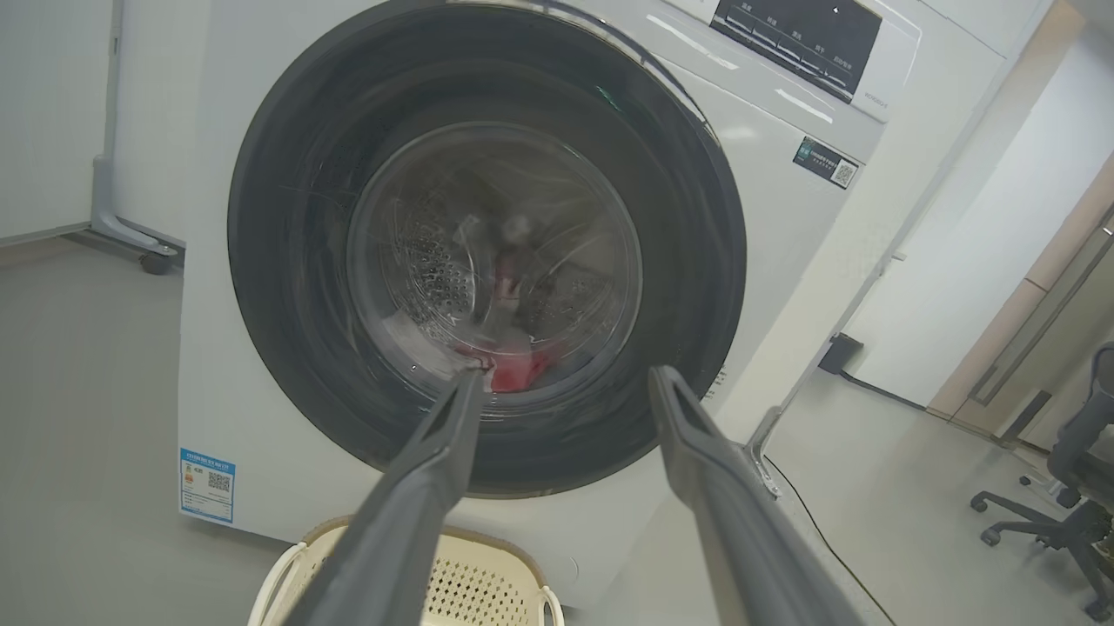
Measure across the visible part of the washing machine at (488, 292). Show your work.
Real size: about 55.1 cm
Edge pixels: (185, 279), (782, 305)
Apparent size = sqrt((782 - 185)^2 + (305 - 279)^2) = 598 px
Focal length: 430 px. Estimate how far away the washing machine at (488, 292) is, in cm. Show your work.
Depth = focal length * real size / apparent size = 430 * 55.1 / 598 = 39.6 cm
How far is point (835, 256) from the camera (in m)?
0.943
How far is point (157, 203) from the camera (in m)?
0.869
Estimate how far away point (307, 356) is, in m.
0.374
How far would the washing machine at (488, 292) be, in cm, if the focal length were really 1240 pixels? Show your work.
Depth = focal length * real size / apparent size = 1240 * 55.1 / 598 = 114.3 cm
